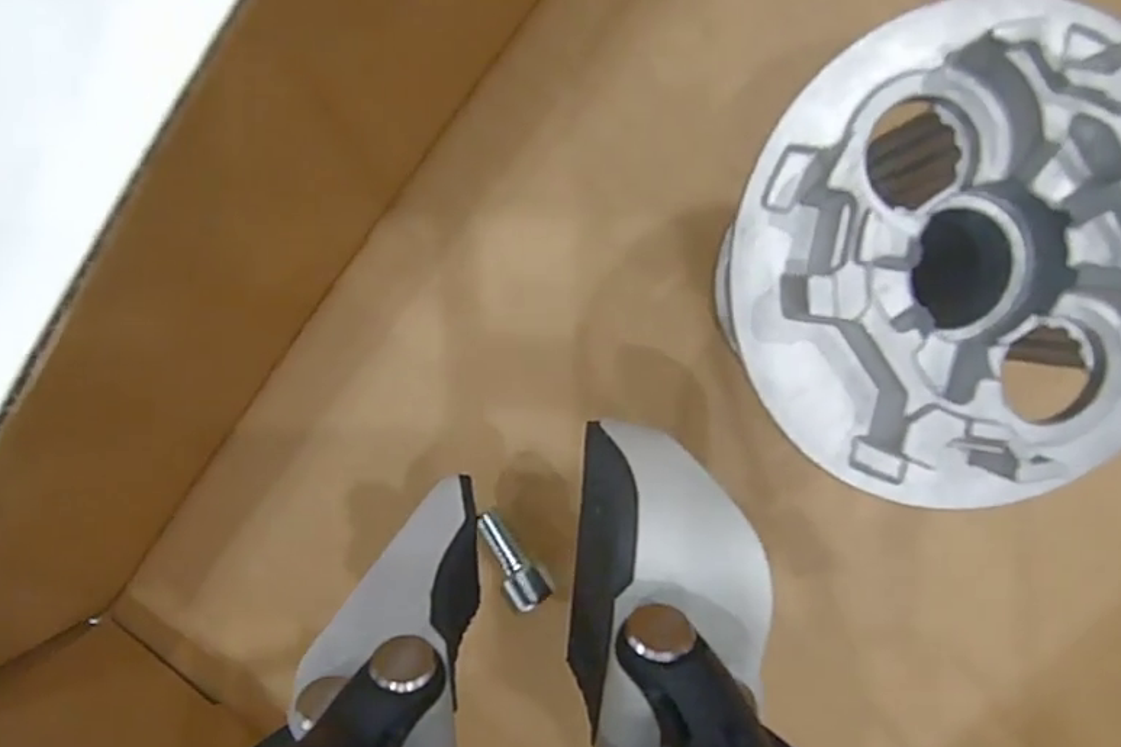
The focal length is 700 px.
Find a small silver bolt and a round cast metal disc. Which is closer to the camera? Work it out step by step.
Small silver bolt: pixel (512, 564), depth: about 14.7 cm
Round cast metal disc: pixel (979, 244), depth: about 8.2 cm
Compare the depths: 8.2 < 14.7
Closer: round cast metal disc
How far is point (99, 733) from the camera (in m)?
0.141
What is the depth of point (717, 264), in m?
0.133
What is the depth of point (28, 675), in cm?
14.0
